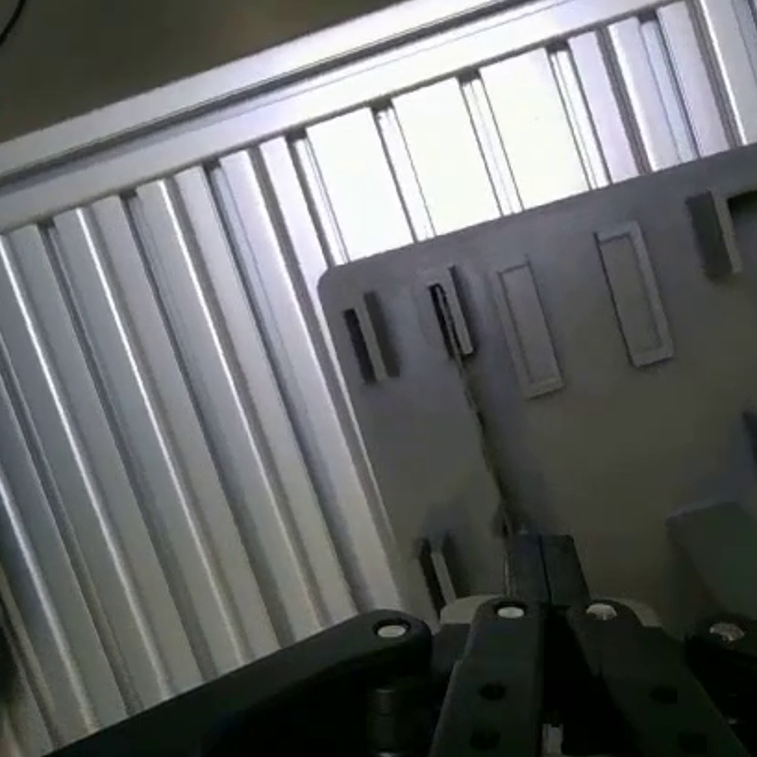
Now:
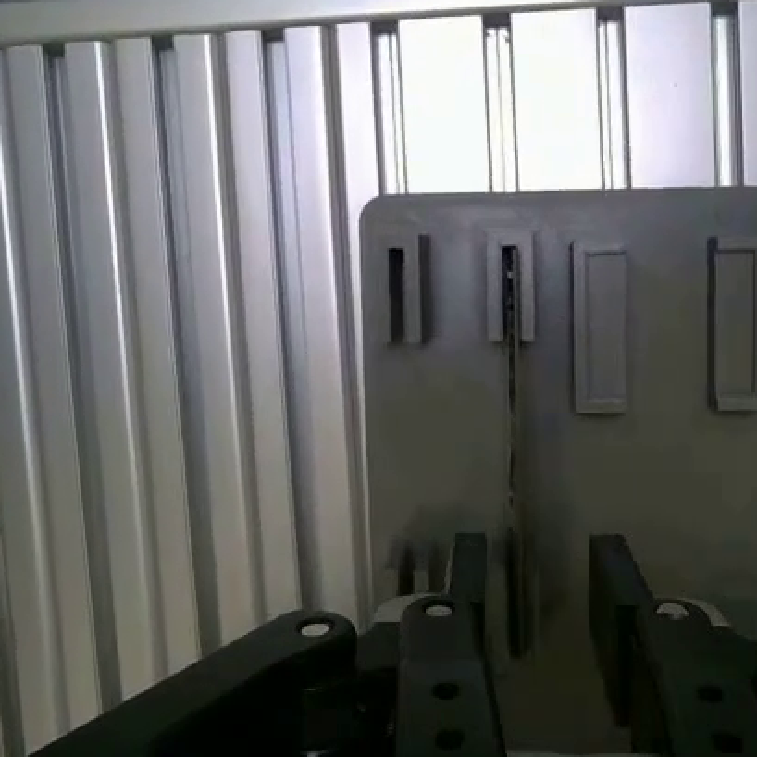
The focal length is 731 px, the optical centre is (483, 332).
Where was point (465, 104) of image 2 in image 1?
[375, 179]
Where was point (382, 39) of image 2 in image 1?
[298, 145]
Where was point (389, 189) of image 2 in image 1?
[336, 260]
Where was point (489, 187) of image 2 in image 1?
[412, 238]
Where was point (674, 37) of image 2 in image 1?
[524, 81]
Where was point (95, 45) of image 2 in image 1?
[77, 212]
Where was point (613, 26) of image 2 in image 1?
[476, 84]
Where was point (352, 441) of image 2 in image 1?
[360, 467]
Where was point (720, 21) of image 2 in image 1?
[558, 57]
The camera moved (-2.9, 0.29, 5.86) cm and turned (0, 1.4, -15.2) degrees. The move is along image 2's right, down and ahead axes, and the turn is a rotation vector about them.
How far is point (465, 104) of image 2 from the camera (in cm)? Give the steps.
Same point in image 1: (375, 179)
Lens distortion: small
Without the rotation = (375, 179) rotated by (0, -1.4, 15.2) degrees = (401, 153)
Disparity in x = 401 - 465 = -64 px
Pixels from centre = 401 - 483 = -82 px
Depth = (focal length * move right - pixels from centre * move ahead) / disparity = (731 * (-2.9) - (-82) * 5.86) / (-64) = (-2119.9 - (-480.52)) / (-64) = -1639.38 / (-64) = 25.6 cm
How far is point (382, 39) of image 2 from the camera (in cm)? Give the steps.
Same point in image 1: (298, 145)
Lens distortion: small
Without the rotation = (298, 145) rotated by (0, -1.4, 15.2) degrees = (335, 99)
Disparity in y = 99 - 39 = 60 px
Pixels from centre = 99 - 332 = -233 px
Depth = (focal length * move down - pixels from centre * move ahead) / disparity = (731 * 0.29 - (-233) * 5.86) / 60 = (211.99 - (-1365.38)) / 60 = 1577.37 / 60 = 26.3 cm
